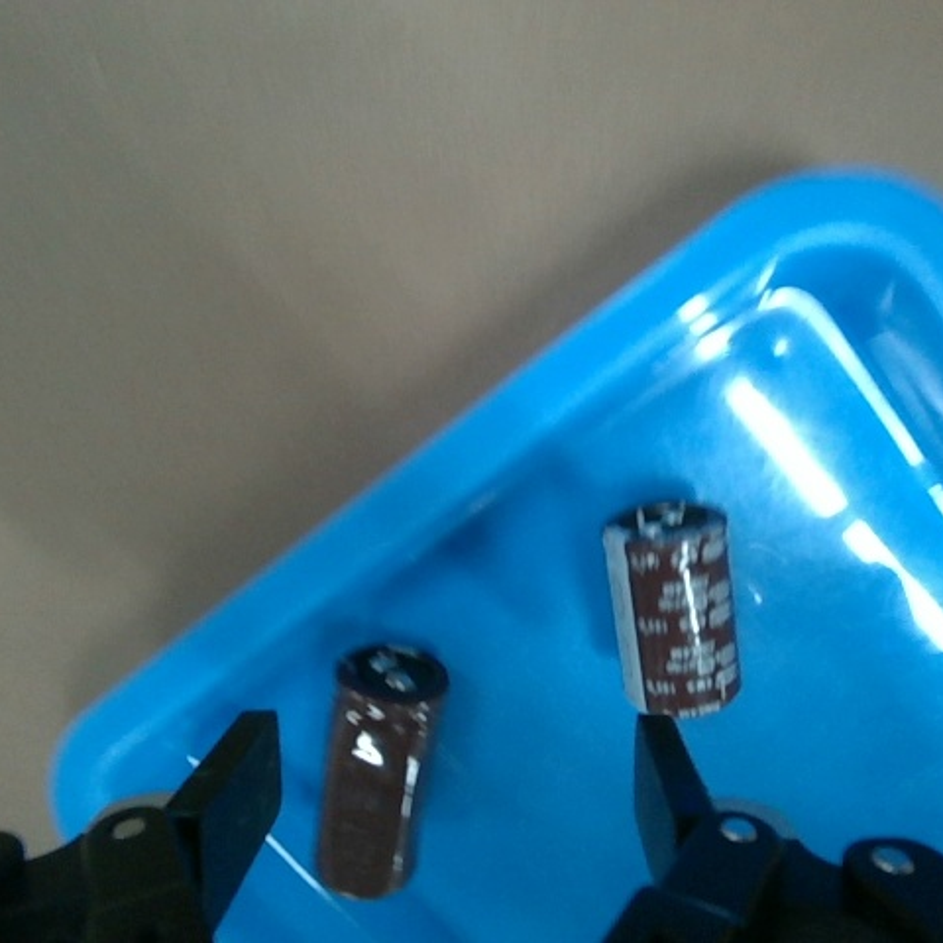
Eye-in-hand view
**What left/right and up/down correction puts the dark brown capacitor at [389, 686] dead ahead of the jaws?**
Left by 19 millimetres, then up by 7 millimetres

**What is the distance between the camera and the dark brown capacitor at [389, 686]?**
194 millimetres

